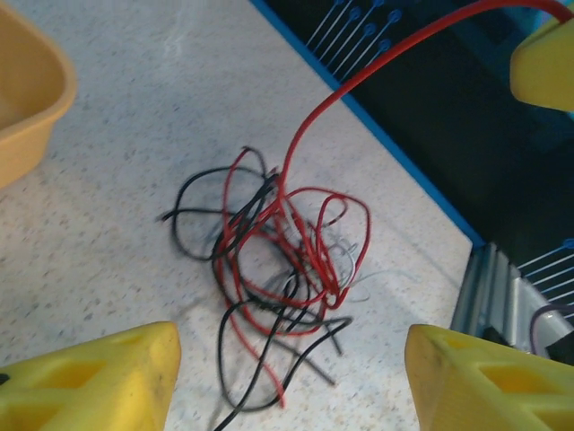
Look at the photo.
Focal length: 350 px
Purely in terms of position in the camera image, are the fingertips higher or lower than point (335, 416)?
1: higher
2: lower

1

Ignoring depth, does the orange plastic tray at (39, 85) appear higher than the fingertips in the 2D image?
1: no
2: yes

2

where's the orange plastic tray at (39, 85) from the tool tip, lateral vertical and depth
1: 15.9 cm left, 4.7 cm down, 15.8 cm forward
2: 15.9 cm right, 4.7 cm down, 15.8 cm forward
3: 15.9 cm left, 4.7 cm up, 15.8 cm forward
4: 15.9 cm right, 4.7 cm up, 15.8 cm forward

3

